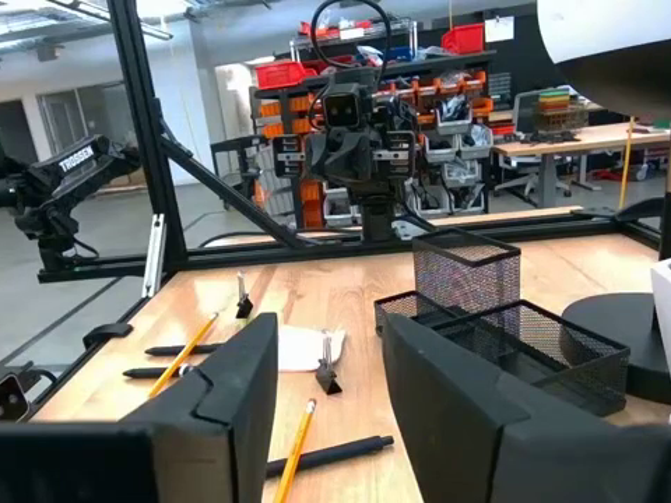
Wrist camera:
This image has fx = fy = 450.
the organizer located at (558, 356) sideways correction: Right: 23.2 centimetres.
Vertical TCP aim correction toward the organizer located at (558, 356) (wrist cam): Down.
